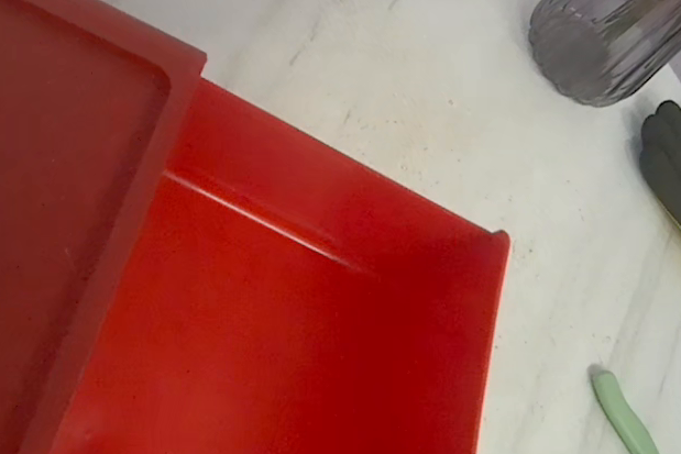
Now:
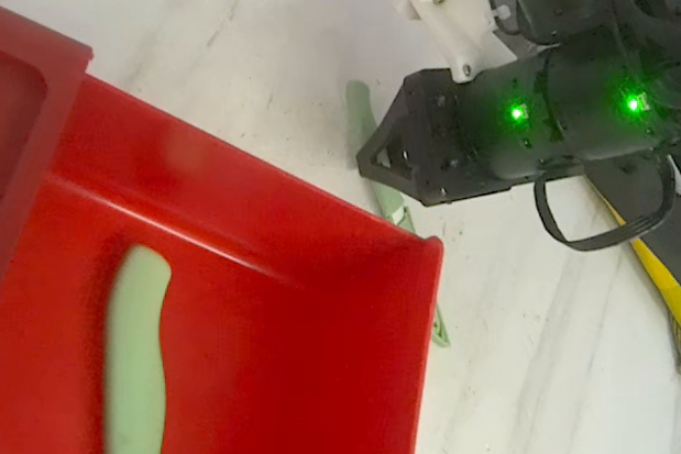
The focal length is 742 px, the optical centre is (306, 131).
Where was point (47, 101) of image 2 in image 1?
[170, 99]
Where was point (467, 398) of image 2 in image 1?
[534, 411]
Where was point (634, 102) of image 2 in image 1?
moved
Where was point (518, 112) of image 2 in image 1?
moved
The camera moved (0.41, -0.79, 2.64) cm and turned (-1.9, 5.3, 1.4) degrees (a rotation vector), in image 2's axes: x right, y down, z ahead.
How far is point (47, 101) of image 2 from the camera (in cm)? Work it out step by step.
Same point in image 1: (170, 99)
Lens distortion: small
Corrected for the turn = (170, 99) rotated by (1.9, -5.3, -1.4) degrees = (96, 78)
Disparity in x = 96 − 47 = 49 px
Pixels from centre = 96 − 306 = -210 px
Depth = (focal length × move right − pixels from centre × move ahead) / disparity = (742 × 0.41 − (-210) × 2.64) / 49 = (304.22 − (-554.4)) / 49 = 858.62 / 49 = 17.5 cm
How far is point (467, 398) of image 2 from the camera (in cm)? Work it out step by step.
Same point in image 1: (534, 411)
Lens distortion: small, but non-square pixels can throw off triangulation
Estimated depth ≈ 46.2 cm
